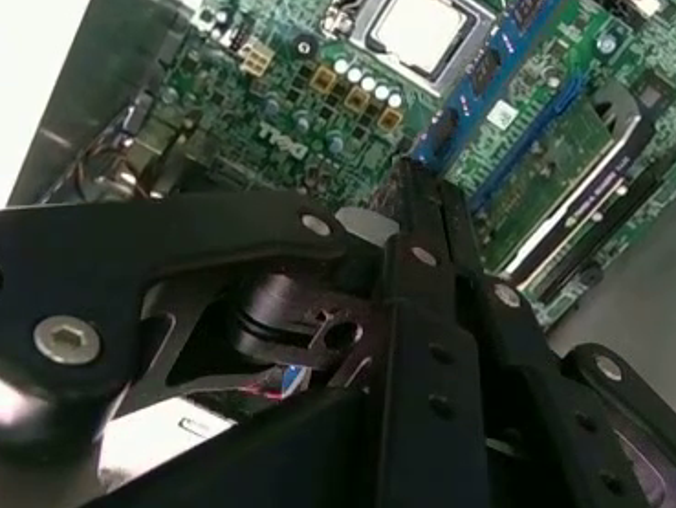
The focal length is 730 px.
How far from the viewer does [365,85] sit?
0.336 m

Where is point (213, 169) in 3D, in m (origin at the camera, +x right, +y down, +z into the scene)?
(-0.063, -0.043, 0.374)

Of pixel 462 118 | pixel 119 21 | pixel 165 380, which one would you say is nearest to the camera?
pixel 165 380

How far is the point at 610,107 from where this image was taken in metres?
0.293

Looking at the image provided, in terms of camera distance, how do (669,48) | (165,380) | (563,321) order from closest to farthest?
1. (165,380)
2. (669,48)
3. (563,321)

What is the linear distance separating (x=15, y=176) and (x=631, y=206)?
0.904ft

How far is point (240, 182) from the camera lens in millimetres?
377

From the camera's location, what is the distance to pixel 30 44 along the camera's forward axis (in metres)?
0.200

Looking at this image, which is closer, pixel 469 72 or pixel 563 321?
pixel 469 72

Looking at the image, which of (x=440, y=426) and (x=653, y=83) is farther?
(x=653, y=83)

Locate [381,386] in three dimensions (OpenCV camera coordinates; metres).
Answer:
(0.005, 0.016, 0.086)

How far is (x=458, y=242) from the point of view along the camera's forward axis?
0.460 feet

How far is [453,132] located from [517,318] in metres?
0.062

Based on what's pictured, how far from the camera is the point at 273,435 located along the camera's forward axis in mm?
78

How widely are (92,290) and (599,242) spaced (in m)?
0.328

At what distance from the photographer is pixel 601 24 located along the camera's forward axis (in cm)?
31.8

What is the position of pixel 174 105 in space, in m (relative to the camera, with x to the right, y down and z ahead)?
(-0.079, -0.072, 0.358)

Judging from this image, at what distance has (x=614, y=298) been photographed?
1.203 ft

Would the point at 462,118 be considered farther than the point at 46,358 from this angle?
Yes

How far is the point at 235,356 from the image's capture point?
0.112m

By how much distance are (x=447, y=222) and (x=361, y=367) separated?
0.053 m
